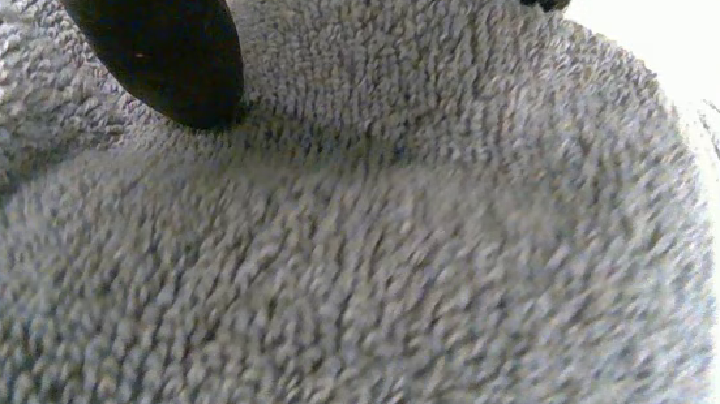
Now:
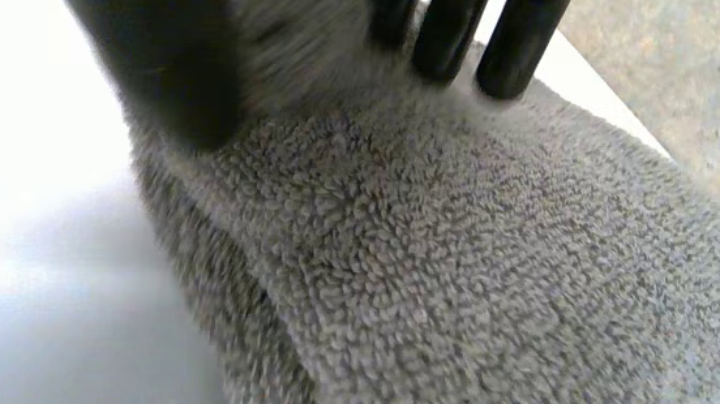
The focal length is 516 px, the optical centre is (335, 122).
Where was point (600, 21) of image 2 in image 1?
out of view
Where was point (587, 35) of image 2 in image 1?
out of view
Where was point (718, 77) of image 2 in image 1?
out of view
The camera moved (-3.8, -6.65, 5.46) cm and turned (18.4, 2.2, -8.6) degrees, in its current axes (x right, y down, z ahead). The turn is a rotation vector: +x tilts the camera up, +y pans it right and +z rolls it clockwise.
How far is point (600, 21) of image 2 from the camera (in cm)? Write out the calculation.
In image 1: out of view, so can't triangulate
Estimated depth ≈ 67.9 cm
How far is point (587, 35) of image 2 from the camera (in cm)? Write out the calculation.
In image 1: out of view, so can't triangulate
Estimated depth ≈ 69.1 cm
